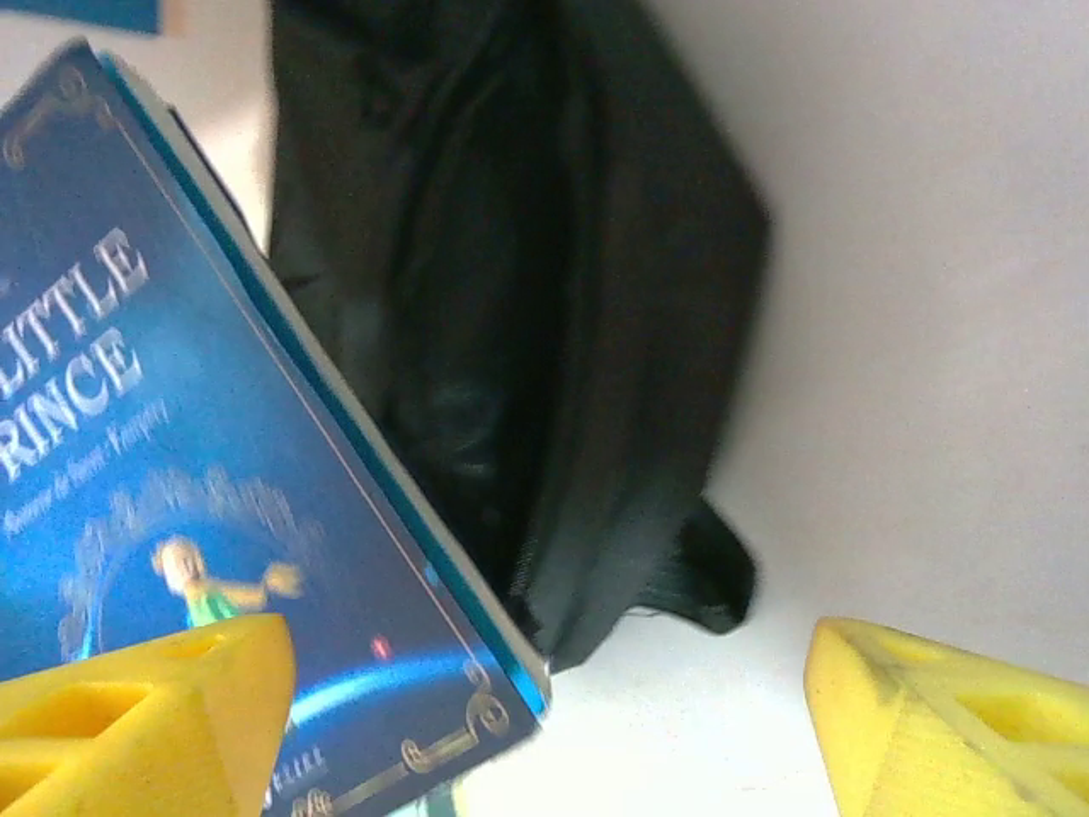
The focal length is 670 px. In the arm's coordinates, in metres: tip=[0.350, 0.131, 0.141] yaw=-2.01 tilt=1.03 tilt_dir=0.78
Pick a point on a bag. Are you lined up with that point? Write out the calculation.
Bag: pixel (519, 222)
Going straight down, the gripper lands at: (991, 502)
Error right in the image ≈ -0.144 m
Error up in the image ≈ 0.076 m
Image right, in the arm's axes = (cos(yaw), sin(yaw)) = (cos(-2.01), sin(-2.01)) = (-0.425, -0.905)
Image up, in the arm's axes = (-sin(yaw), cos(yaw)) = (0.905, -0.425)
Move = error right × image right + error up × image up = -0.144 × (-0.425, -0.905) + 0.076 × (0.905, -0.425) = (0.130, 0.098) m
Target = tip + move = (0.350, 0.131) + (0.130, 0.098) = (0.480, 0.229) m
Length of the move = √(0.130² + 0.098²) = 0.163 m
Lined up (within 0.02 m)? 0.163 ≥ 0.02, so no
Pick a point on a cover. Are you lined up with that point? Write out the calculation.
Cover: pixel (182, 484)
Going straight down, the gripper lands at: (991, 502)
Error right in the image ≈ -0.120 m
Error up in the image ≈ 0.000 m
Image right, in the arm's axes = (cos(yaw), sin(yaw)) = (cos(-2.01), sin(-2.01)) = (-0.425, -0.905)
Image up, in the arm's axes = (-sin(yaw), cos(yaw)) = (0.905, -0.425)
Move = error right × image right + error up × image up = -0.120 × (-0.425, -0.905) + 0.000 × (0.905, -0.425) = (0.051, 0.109) m
Target = tip + move = (0.350, 0.131) + (0.051, 0.109) = (0.401, 0.240) m
Length of the move = √(0.051² + 0.109²) = 0.120 m
Lined up (within 0.02 m)? 0.120 ≥ 0.02, so no
